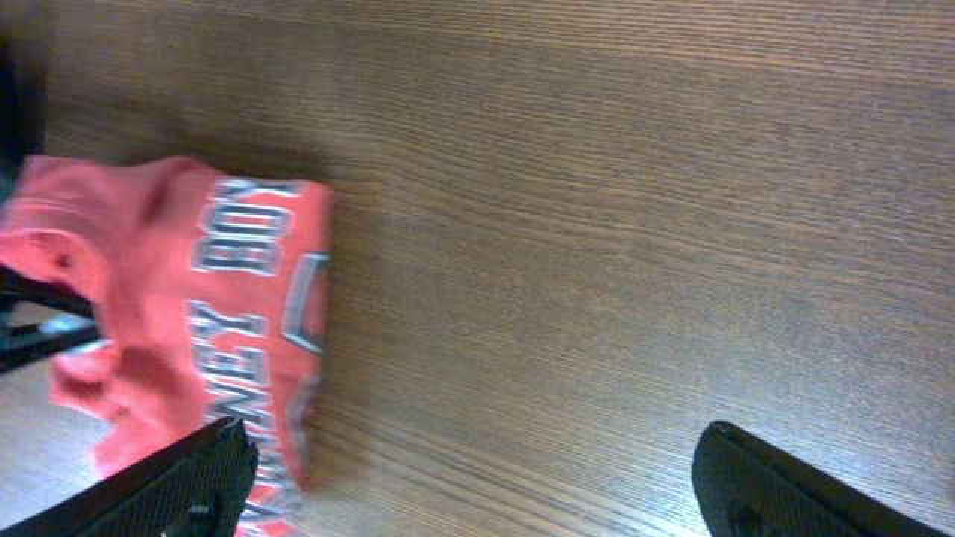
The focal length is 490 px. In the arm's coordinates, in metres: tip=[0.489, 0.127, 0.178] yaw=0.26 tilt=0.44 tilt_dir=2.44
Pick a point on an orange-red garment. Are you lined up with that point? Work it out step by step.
Orange-red garment: pixel (187, 245)
Spot straight below the gripper: (560, 307)
Offset right in the image ≈ -0.217 m
Offset up in the image ≈ 0.033 m
Image right, in the arm's axes = (cos(yaw), sin(yaw)) = (cos(0.26), sin(0.26)) = (0.966, 0.257)
Image up, in the arm's axes = (-sin(yaw), cos(yaw)) = (-0.257, 0.966)
Move = offset right × image right + offset up × image up = -0.217 × (0.966, 0.257) + 0.033 × (-0.257, 0.966) = (-0.218, -0.024) m
New position = tip + move = (0.489, 0.127) + (-0.218, -0.024) = (0.271, 0.103) m
Length of the move = √((-0.218)² + (-0.024)²) = 0.219 m
Lined up (within 0.02 m)? 0.219 ≥ 0.02, so no
